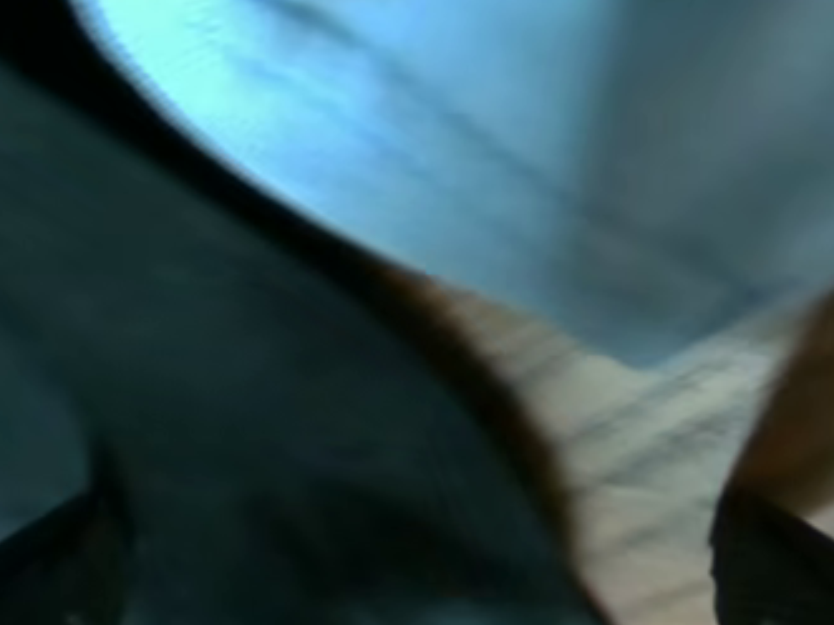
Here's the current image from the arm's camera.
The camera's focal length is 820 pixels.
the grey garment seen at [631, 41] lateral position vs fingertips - 1.6 cm to the right
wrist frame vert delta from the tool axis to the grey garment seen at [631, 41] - 5.9 cm up
